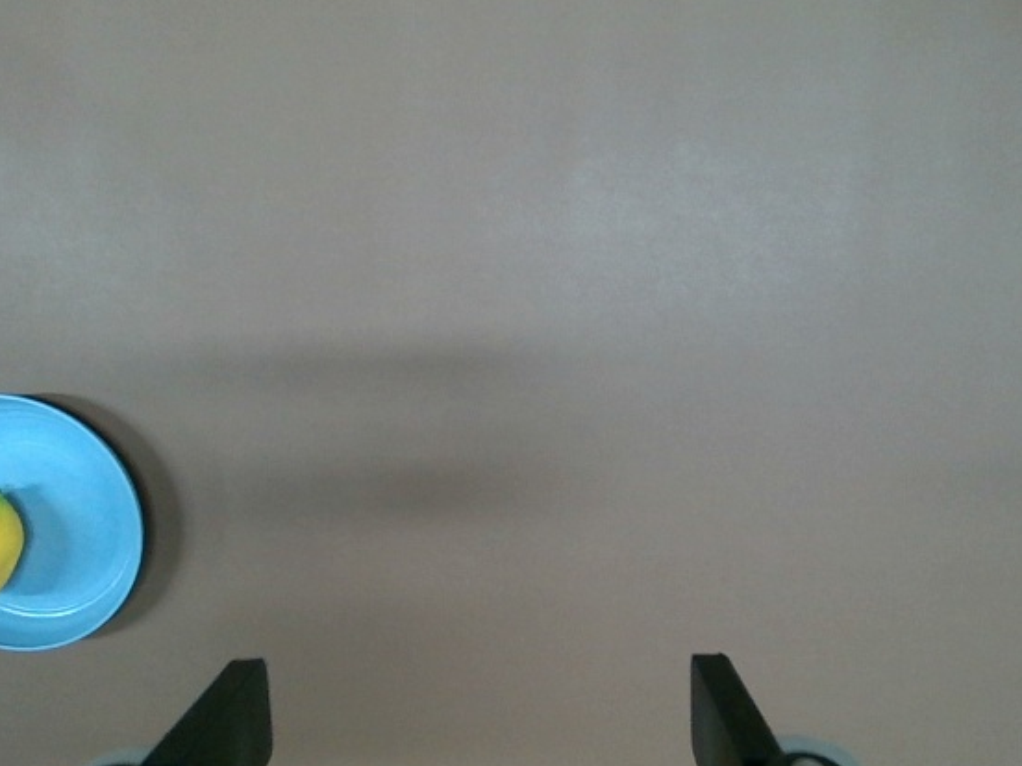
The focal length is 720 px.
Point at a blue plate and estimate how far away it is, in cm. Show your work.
Pixel: (17, 446)
Edge pixels: (38, 402), (38, 648)
Size in pixels = 648 − 402 = 246 px
Physical size ≈ 18.8 cm
Distance from the camera = focal length × physical size / size in pixels = 720 × 18.8 / 246 = 55.0 cm
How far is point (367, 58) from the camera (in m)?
0.484
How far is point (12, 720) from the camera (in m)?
0.573
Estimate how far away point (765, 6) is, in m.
0.471
